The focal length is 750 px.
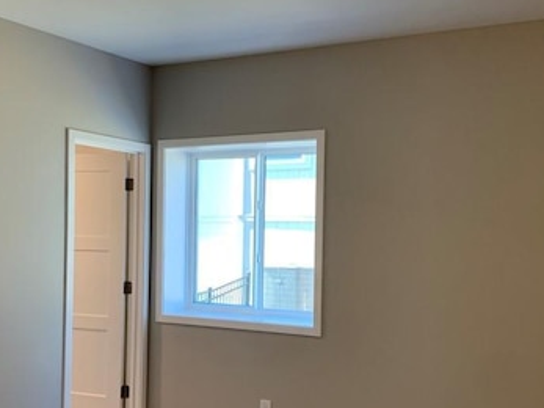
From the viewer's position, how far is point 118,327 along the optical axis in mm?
4843

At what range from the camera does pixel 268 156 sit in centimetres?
477

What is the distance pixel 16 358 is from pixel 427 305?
224 cm

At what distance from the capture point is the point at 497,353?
12.6ft

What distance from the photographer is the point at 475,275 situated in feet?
12.8

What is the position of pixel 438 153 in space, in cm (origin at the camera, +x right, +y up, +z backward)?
(88, 27, -404)

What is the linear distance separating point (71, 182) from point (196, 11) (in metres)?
1.25

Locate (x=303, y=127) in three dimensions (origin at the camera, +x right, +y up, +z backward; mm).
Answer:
(181, 442, -4438)

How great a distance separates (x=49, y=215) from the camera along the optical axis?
4.14 metres

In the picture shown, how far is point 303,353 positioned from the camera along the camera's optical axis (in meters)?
4.36

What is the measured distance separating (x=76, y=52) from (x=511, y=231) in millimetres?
2607

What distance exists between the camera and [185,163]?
505 centimetres

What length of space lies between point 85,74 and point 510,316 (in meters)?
2.73

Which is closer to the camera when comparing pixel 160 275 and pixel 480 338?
pixel 480 338

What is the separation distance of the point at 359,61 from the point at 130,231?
181 cm

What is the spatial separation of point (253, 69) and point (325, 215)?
1018 millimetres

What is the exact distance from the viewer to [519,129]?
12.6 ft

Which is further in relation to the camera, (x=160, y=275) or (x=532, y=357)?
(x=160, y=275)

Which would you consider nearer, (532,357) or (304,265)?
(532,357)

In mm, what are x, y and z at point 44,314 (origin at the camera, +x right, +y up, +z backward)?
(-1276, -619, -4103)

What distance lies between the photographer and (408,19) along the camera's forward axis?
3.84 metres
